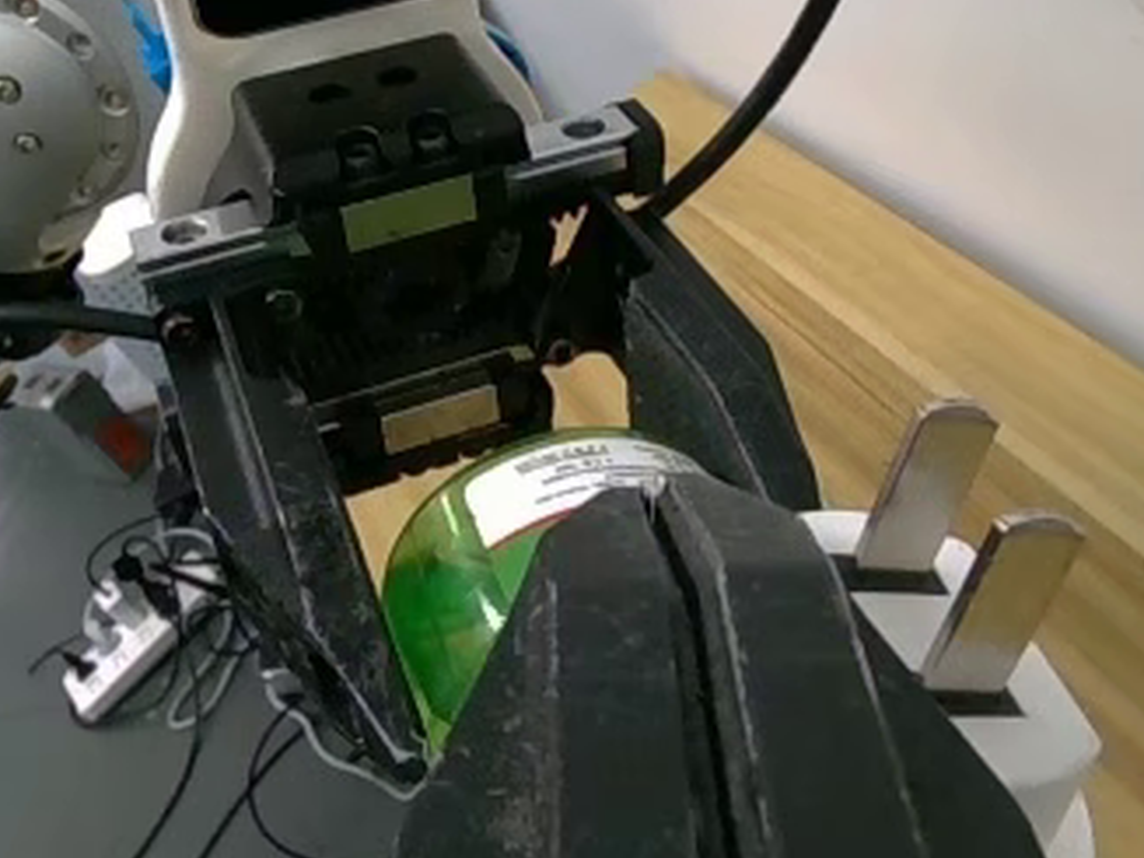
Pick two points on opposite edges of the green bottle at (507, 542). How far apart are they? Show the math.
Actual size ≈ 3.5 cm
Opposite edges: (399, 661), (609, 431)
Size in pixels = √((609 - 399)² + (661 - 431)²) = 311 px
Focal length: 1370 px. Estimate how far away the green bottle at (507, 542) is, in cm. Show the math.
Depth = focal length · actual size / size in pixels = 1370 · 3.5 / 311 = 15.4 cm
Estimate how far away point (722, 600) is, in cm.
7.7
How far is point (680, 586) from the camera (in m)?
0.080
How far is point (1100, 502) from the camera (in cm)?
44.9
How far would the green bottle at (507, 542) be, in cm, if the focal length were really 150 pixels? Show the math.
Depth = focal length · actual size / size in pixels = 150 · 3.5 / 311 = 1.7 cm
